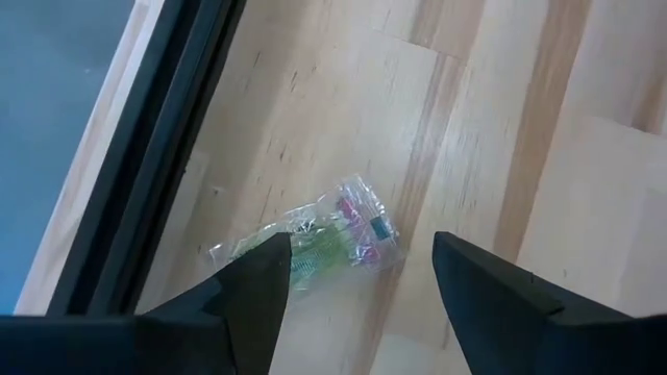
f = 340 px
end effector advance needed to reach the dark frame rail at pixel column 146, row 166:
2.2 centimeters
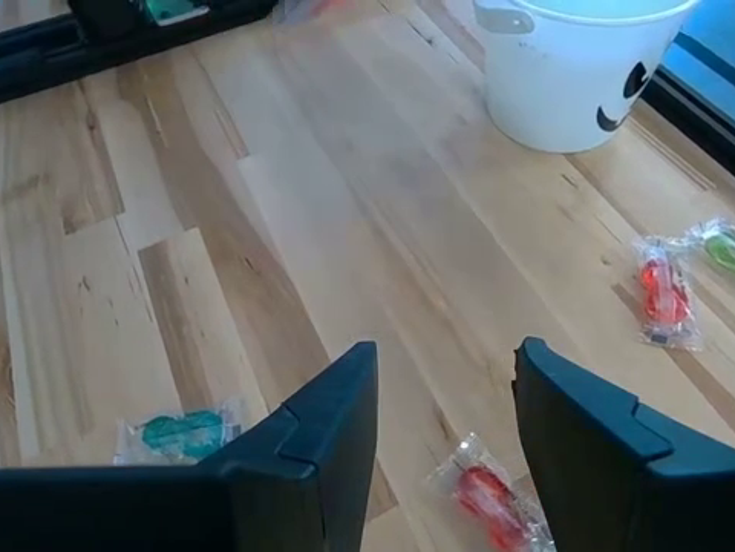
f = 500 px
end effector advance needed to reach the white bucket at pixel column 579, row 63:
23.3 centimeters
